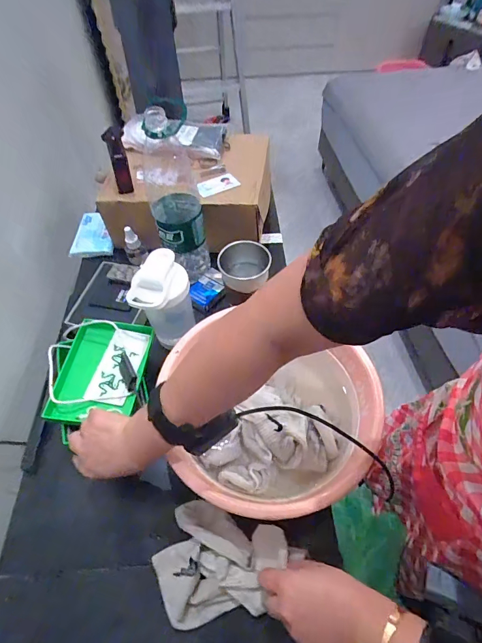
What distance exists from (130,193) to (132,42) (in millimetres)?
441

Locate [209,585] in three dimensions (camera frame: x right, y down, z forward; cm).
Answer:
(-3.6, 30.8, 42.8)

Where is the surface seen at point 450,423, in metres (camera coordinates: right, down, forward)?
(0.234, 0.114, 0.409)

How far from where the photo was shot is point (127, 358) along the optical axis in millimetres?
524

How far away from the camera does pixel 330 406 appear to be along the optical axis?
1.771 feet

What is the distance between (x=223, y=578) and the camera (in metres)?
0.422

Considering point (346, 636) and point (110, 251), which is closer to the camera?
point (346, 636)

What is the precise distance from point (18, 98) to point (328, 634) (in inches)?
41.33

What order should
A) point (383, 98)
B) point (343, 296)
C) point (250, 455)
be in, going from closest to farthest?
point (343, 296), point (250, 455), point (383, 98)

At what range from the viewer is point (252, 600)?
16.45 inches

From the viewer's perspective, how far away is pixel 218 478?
1.557 feet

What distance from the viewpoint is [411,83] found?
0.910m

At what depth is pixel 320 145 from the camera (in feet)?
4.203

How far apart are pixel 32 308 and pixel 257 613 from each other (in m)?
0.892

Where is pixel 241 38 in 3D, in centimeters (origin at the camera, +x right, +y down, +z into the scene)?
(0.1, -57.6, 74.4)

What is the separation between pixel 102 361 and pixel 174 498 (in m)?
0.218

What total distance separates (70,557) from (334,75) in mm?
1154

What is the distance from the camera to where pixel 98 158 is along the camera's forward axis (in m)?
0.927

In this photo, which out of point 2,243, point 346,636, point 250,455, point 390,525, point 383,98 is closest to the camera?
point 346,636

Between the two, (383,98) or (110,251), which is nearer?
(110,251)

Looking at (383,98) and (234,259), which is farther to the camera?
(383,98)

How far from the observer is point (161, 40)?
80.1 cm

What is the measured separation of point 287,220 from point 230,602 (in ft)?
4.080
